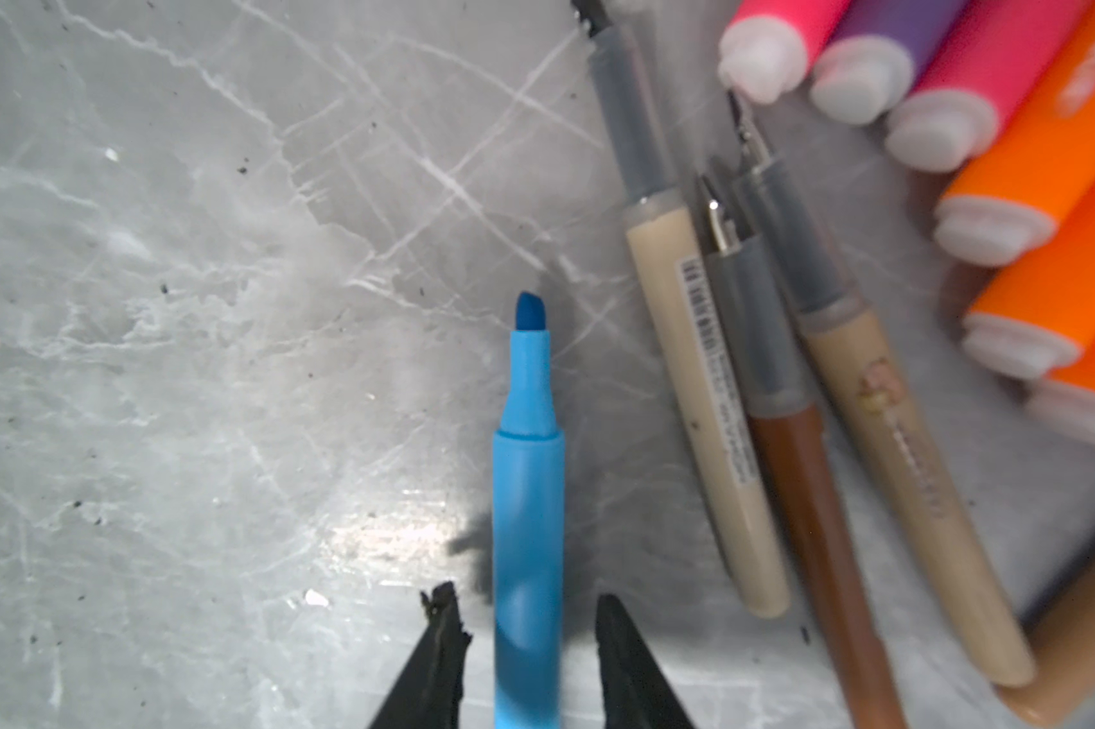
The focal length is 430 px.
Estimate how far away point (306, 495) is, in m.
0.106
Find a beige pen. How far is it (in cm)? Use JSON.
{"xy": [839, 325], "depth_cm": 8.0}
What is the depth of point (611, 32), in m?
0.076
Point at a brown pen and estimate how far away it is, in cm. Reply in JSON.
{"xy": [787, 426], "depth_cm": 8.3}
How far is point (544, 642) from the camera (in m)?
0.090
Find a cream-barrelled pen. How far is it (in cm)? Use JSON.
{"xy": [663, 242], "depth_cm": 8.1}
